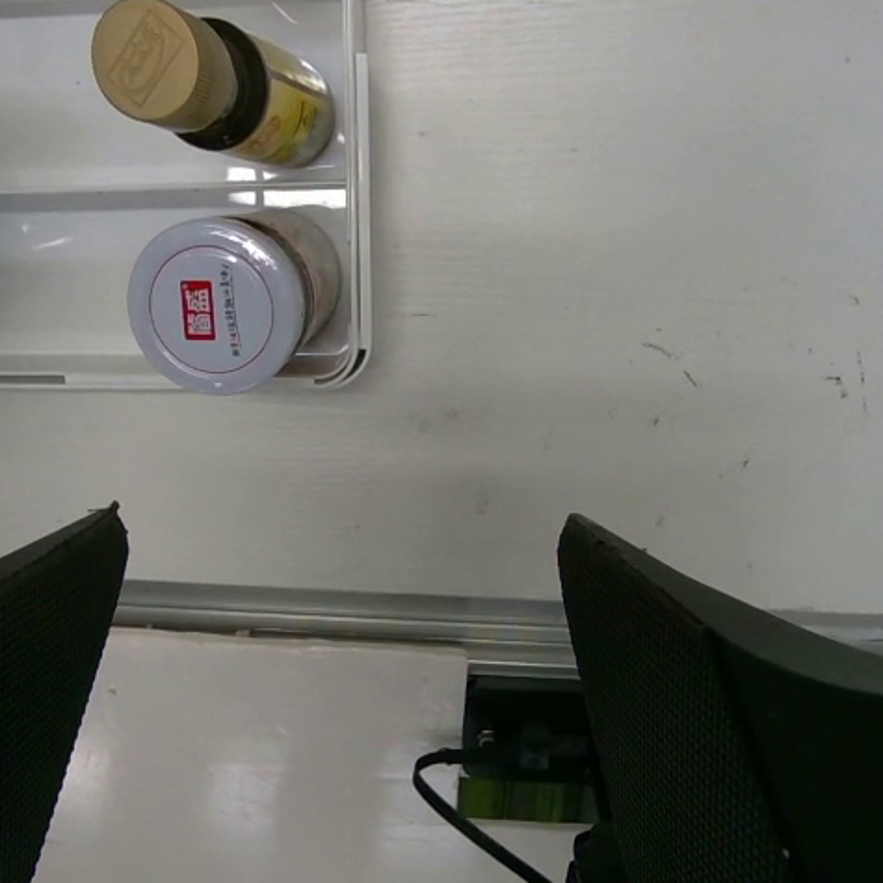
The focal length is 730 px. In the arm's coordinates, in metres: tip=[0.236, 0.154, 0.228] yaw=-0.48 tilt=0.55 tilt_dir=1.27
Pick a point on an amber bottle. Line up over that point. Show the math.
Amber bottle: at (194, 75)
Going straight down, the gripper lands at: (407, 329)
Error right in the picture ≈ -0.044 m
Error up in the picture ≈ 0.091 m
Picture right, in the arm's axes = (cos(yaw), sin(yaw)) = (cos(-0.48), sin(-0.48)) = (0.887, -0.462)
Picture up, in the arm's axes = (-sin(yaw), cos(yaw)) = (0.462, 0.887)
Move = error right × picture right + error up × picture up = -0.044 × (0.887, -0.462) + 0.091 × (0.462, 0.887) = (0.003, 0.101) m
New position = tip + move = (0.236, 0.154) + (0.003, 0.101) = (0.239, 0.255) m
Distance to move = √(0.003² + 0.101²) = 0.101 m
Lined up before the move (within 0.02 m)? 0.101 ≥ 0.02, so no
